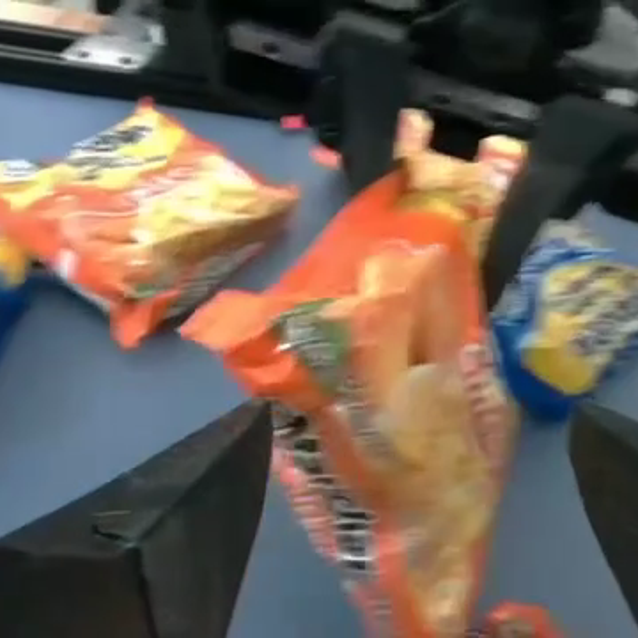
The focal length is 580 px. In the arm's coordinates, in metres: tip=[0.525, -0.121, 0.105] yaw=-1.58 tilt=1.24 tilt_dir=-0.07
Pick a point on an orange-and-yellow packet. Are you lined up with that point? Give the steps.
Orange-and-yellow packet: pixel (355, 344)
Going straight down, the gripper lands at: (418, 438)
Error right in the image ≈ -0.015 m
Error up in the image ≈ 0.005 m
Image right, in the arm's axes = (cos(yaw), sin(yaw)) = (cos(-1.58), sin(-1.58)) = (-0.009, -1.000)
Image up, in the arm's axes = (-sin(yaw), cos(yaw)) = (1.000, -0.009)
Move = error right × image right + error up × image up = -0.015 × (-0.009, -1.000) + 0.005 × (1.000, -0.009) = (0.005, 0.015) m
Goal = tip + move = (0.525, -0.121) + (0.005, 0.015) = (0.530, -0.106) m
Distance to move = √(0.005² + 0.015²) = 0.016 m
Lined up (within 0.02 m)? 0.016 < 0.02, so yes
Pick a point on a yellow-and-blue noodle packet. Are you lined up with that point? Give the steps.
Yellow-and-blue noodle packet: pixel (583, 309)
Going straight down, the gripper lands at: (418, 438)
Error right in the image ≈ 0.102 m
Error up in the image ≈ 0.140 m
Image right, in the arm's axes = (cos(yaw), sin(yaw)) = (cos(-1.58), sin(-1.58)) = (-0.009, -1.000)
Image up, in the arm's axes = (-sin(yaw), cos(yaw)) = (1.000, -0.009)
Move = error right × image right + error up × image up = 0.102 × (-0.009, -1.000) + 0.140 × (1.000, -0.009) = (0.139, -0.103) m
Goal = tip + move = (0.525, -0.121) + (0.139, -0.103) = (0.664, -0.224) m
Distance to move = √(0.139² + (-0.103)²) = 0.173 m
Lined up (within 0.02 m)? 0.173 ≥ 0.02, so no
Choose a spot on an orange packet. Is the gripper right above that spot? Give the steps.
Orange packet: pixel (146, 215)
Going straight down, the gripper lands at: (418, 438)
Error right in the image ≈ -0.103 m
Error up in the image ≈ 0.158 m
Image right, in the arm's axes = (cos(yaw), sin(yaw)) = (cos(-1.58), sin(-1.58)) = (-0.009, -1.000)
Image up, in the arm's axes = (-sin(yaw), cos(yaw)) = (1.000, -0.009)
Move = error right × image right + error up × image up = -0.103 × (-0.009, -1.000) + 0.158 × (1.000, -0.009) = (0.159, 0.102) m
Goal = tip + move = (0.525, -0.121) + (0.159, 0.102) = (0.684, -0.019) m
Distance to move = √(0.159² + 0.102²) = 0.189 m
Lined up (within 0.02 m)? 0.189 ≥ 0.02, so no
